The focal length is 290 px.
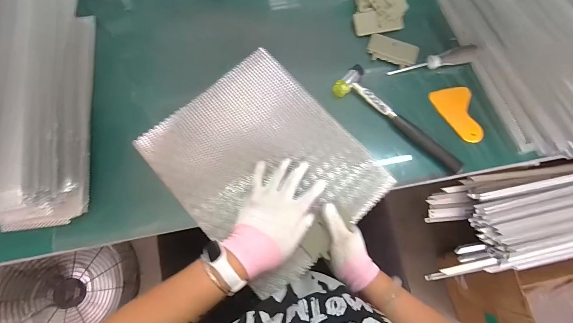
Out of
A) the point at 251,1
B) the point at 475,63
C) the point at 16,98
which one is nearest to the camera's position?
the point at 16,98

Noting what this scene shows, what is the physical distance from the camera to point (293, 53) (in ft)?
2.58

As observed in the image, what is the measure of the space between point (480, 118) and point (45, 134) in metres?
0.71

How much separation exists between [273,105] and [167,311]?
344 millimetres

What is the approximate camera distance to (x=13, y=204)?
1.120 feet

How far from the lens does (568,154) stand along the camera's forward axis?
1.460 feet

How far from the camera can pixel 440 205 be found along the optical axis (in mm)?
662

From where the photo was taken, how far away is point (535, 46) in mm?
430

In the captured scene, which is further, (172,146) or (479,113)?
(479,113)

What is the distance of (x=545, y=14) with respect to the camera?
39.1 centimetres

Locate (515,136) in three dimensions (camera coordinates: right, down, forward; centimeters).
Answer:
(39.1, -4.3, 49.7)

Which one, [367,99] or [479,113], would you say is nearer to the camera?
[367,99]

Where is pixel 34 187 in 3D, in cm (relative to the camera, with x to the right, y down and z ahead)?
(-30.6, 3.2, 35.3)

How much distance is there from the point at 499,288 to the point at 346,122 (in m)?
0.61

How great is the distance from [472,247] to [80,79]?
0.83 metres

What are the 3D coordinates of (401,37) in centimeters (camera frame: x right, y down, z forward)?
(26.9, -28.9, 68.3)

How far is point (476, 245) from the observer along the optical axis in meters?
0.64

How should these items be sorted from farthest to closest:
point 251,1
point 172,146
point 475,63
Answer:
point 251,1 > point 475,63 > point 172,146

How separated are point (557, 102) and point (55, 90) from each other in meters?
0.74

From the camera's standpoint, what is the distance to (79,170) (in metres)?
0.44

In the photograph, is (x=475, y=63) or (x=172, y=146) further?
(x=475, y=63)

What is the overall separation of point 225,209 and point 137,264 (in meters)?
0.78

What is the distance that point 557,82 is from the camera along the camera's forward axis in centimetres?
42.3
